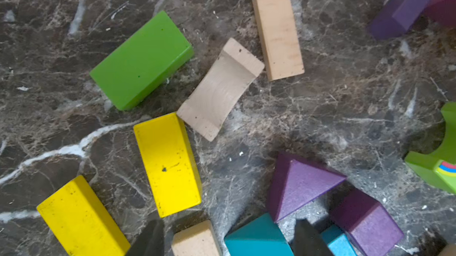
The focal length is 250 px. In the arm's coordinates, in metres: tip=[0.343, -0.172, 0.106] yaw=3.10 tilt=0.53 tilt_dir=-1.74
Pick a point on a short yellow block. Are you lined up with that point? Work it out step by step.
Short yellow block: at (168, 165)
Going straight down, the gripper lands at: (219, 170)
Offset right in the image ≈ -0.033 m
Offset up in the image ≈ 0.010 m
Image right, in the arm's axes = (cos(yaw), sin(yaw)) = (cos(3.10), sin(3.10)) = (-0.999, 0.042)
Image up, in the arm's axes = (-sin(yaw), cos(yaw)) = (-0.042, -0.999)
Move = offset right × image right + offset up × image up = -0.033 × (-0.999, 0.042) + 0.010 × (-0.042, -0.999) = (0.033, -0.011) m
Target = tip + move = (0.343, -0.172) + (0.033, -0.011) = (0.376, -0.183) m
Length of the move = √(0.033² + (-0.011)²) = 0.035 m
Lined up (within 0.02 m)? 0.035 ≥ 0.02, so no
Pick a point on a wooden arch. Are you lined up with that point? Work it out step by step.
Wooden arch: at (220, 90)
Going straight down, the gripper lands at: (219, 170)
Offset right in the image ≈ 0.001 m
Offset up in the image ≈ 0.056 m
Image right, in the arm's axes = (cos(yaw), sin(yaw)) = (cos(3.10), sin(3.10)) = (-0.999, 0.042)
Image up, in the arm's axes = (-sin(yaw), cos(yaw)) = (-0.042, -0.999)
Move = offset right × image right + offset up × image up = 0.001 × (-0.999, 0.042) + 0.056 × (-0.042, -0.999) = (-0.003, -0.056) m
Target = tip + move = (0.343, -0.172) + (-0.003, -0.056) = (0.340, -0.228) m
Length of the move = √((-0.003)² + (-0.056)²) = 0.056 m
Lined up (within 0.02 m)? 0.056 ≥ 0.02, so no
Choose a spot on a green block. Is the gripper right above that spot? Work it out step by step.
Green block: at (140, 59)
Going straight down, the gripper lands at: (219, 170)
Offset right in the image ≈ -0.050 m
Offset up in the image ≈ 0.074 m
Image right, in the arm's axes = (cos(yaw), sin(yaw)) = (cos(3.10), sin(3.10)) = (-0.999, 0.042)
Image up, in the arm's axes = (-sin(yaw), cos(yaw)) = (-0.042, -0.999)
Move = offset right × image right + offset up × image up = -0.050 × (-0.999, 0.042) + 0.074 × (-0.042, -0.999) = (0.047, -0.076) m
Target = tip + move = (0.343, -0.172) + (0.047, -0.076) = (0.390, -0.248) m
Length of the move = √(0.047² + (-0.076)²) = 0.089 m
Lined up (within 0.02 m)? 0.089 ≥ 0.02, so no
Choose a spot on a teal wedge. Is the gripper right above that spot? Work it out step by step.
Teal wedge: at (260, 249)
Going straight down, the gripper lands at: (219, 170)
Offset right in the image ≈ 0.026 m
Offset up in the image ≈ -0.043 m
Image right, in the arm's axes = (cos(yaw), sin(yaw)) = (cos(3.10), sin(3.10)) = (-0.999, 0.042)
Image up, in the arm's axes = (-sin(yaw), cos(yaw)) = (-0.042, -0.999)
Move = offset right × image right + offset up × image up = 0.026 × (-0.999, 0.042) + (-0.043) × (-0.042, -0.999) = (-0.024, 0.044) m
Target = tip + move = (0.343, -0.172) + (-0.024, 0.044) = (0.319, -0.128) m
Length of the move = √((-0.024)² + 0.044²) = 0.050 m
Lined up (within 0.02 m)? 0.050 ≥ 0.02, so no
